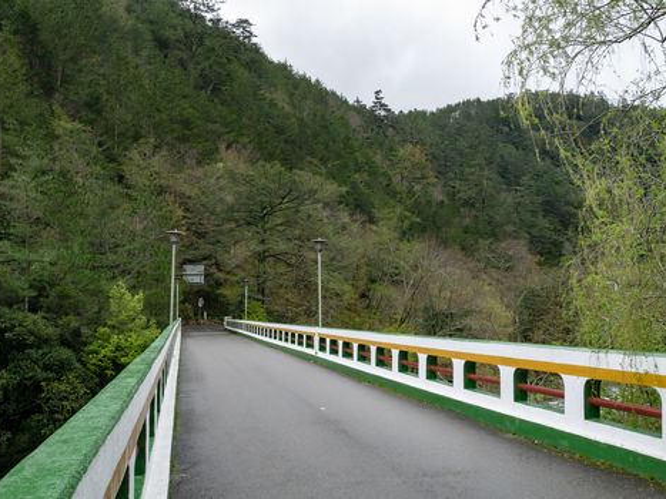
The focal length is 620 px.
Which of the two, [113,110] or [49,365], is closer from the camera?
[49,365]

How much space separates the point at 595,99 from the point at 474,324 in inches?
1500

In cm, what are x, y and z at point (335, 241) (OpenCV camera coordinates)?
(28, -71, 5648)

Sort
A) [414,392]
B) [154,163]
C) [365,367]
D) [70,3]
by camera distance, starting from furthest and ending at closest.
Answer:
1. [70,3]
2. [154,163]
3. [365,367]
4. [414,392]

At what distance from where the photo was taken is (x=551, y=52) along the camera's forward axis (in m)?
5.47

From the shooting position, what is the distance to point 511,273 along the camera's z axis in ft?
192

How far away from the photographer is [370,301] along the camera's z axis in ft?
189

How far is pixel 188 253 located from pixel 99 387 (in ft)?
96.5

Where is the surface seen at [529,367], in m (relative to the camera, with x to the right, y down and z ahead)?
(2.32, 1.39, 7.21)

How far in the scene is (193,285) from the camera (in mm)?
64146

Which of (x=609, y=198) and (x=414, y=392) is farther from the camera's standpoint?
(x=414, y=392)

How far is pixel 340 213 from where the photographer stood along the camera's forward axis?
213 feet

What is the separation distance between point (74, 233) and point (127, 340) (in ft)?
40.5

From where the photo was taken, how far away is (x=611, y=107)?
18.8ft

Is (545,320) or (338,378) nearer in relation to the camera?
(338,378)

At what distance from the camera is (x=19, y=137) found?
51.4m

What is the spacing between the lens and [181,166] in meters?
68.8

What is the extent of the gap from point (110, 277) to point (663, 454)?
143ft

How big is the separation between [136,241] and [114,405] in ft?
158

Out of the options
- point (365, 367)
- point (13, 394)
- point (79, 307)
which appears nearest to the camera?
point (365, 367)

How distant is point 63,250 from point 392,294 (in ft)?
87.4

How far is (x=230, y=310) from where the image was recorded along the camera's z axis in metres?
63.5

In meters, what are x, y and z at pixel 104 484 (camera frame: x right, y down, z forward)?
(-0.92, 0.95, 2.56)
